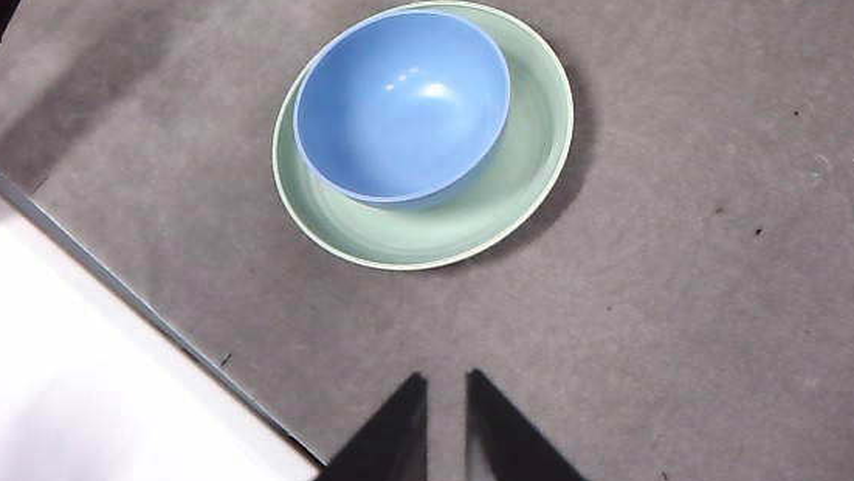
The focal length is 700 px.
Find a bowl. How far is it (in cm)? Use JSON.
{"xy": [402, 104], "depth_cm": 46.9}
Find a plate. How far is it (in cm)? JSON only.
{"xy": [524, 160], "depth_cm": 44.6}
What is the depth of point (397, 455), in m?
0.091
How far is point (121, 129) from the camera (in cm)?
53.5
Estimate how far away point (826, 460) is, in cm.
35.1
